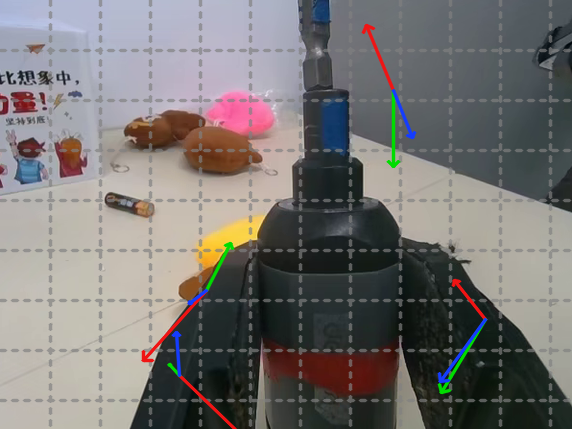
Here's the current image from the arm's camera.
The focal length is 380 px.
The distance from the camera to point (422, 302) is seven centimetres.
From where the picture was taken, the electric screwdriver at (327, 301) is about eight centimetres away.
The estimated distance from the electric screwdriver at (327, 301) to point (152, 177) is forty-one centimetres.
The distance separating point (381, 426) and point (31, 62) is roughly forty-one centimetres.
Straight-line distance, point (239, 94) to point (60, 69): thirty centimetres.
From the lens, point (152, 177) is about forty-five centimetres away.
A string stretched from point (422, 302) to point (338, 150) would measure four centimetres.
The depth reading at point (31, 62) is thirty-five centimetres.
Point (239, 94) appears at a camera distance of sixty-two centimetres.
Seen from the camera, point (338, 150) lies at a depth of nine centimetres.
